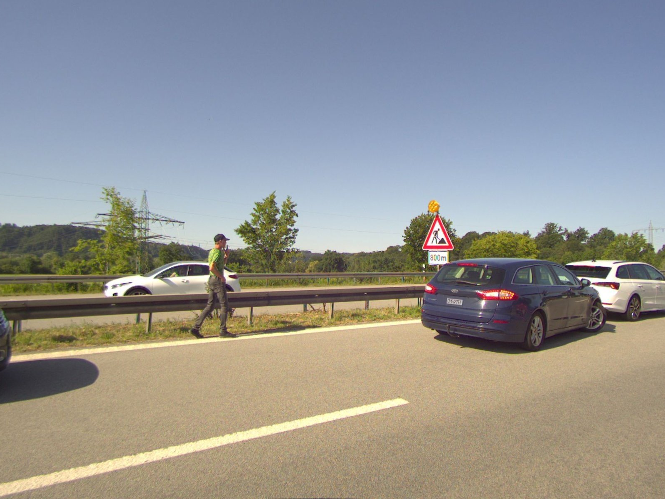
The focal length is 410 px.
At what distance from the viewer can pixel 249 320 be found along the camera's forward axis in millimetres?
8474

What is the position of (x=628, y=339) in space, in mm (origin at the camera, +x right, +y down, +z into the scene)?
(5384, 1581, 7632)

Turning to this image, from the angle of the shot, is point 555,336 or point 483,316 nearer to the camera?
point 483,316

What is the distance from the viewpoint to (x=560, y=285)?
7730mm

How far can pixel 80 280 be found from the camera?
20408 mm

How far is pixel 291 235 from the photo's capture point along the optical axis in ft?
99.1

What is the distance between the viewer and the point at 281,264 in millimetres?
26808

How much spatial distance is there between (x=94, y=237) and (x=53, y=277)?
5.35 metres

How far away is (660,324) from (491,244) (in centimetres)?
4362

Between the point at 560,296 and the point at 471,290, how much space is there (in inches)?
79.7

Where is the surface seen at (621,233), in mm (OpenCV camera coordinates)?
(44955, -2387, 65150)

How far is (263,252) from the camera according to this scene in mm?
29333

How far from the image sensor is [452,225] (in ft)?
144

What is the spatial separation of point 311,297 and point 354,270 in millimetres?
17112

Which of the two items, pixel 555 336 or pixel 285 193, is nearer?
pixel 555 336

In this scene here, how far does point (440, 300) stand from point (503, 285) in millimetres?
998

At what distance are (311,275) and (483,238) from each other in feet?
94.3

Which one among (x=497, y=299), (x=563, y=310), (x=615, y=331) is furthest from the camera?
(x=615, y=331)

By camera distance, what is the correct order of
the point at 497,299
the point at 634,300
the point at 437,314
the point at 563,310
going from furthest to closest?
1. the point at 634,300
2. the point at 563,310
3. the point at 437,314
4. the point at 497,299

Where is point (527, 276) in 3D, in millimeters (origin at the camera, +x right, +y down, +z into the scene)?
(3363, 442, 7171)

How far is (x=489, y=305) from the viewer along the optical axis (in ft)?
20.9

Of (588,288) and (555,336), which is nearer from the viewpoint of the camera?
(555,336)

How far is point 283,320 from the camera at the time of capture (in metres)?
8.43
